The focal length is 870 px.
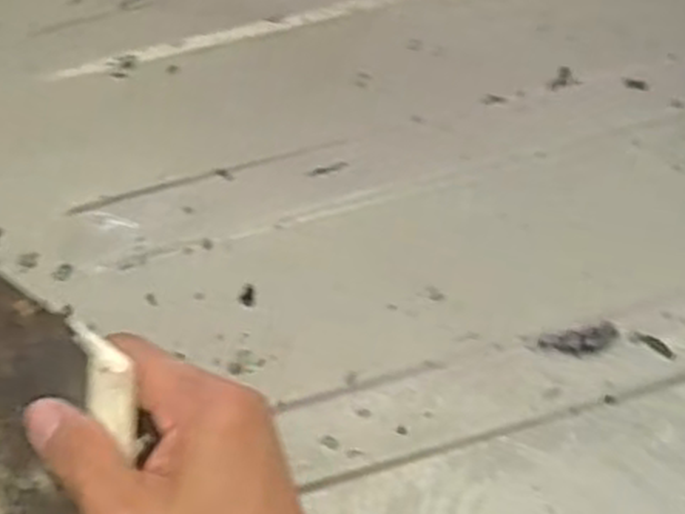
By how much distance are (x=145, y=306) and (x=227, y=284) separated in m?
0.048

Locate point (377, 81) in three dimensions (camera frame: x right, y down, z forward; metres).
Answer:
(0.022, -0.114, 0.575)

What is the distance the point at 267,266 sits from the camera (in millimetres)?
500

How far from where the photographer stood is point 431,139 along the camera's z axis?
55.5 centimetres

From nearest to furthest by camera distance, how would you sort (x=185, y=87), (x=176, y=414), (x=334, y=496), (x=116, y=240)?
1. (x=176, y=414)
2. (x=334, y=496)
3. (x=116, y=240)
4. (x=185, y=87)

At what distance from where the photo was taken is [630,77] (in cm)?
58.3

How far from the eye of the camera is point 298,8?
60.5 centimetres

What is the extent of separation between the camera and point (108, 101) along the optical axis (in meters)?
0.553

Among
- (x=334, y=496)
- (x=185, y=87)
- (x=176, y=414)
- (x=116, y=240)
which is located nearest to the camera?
(x=176, y=414)

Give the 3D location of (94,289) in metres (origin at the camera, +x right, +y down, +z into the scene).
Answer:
(-0.142, 0.019, 0.488)

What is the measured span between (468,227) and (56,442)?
0.957ft

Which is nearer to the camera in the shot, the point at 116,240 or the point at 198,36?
the point at 116,240

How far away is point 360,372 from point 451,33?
253 mm

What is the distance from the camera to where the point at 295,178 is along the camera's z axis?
532mm

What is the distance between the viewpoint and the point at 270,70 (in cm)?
57.7

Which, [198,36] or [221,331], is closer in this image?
[221,331]

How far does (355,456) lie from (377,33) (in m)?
0.289

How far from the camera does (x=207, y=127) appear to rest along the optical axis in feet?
1.793

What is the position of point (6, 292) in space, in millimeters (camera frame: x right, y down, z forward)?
(-125, 13, 313)

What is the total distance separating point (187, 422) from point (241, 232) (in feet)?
0.741

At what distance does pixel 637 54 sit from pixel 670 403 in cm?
23.7

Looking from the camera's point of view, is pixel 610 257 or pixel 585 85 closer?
pixel 610 257

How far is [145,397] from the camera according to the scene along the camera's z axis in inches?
11.73
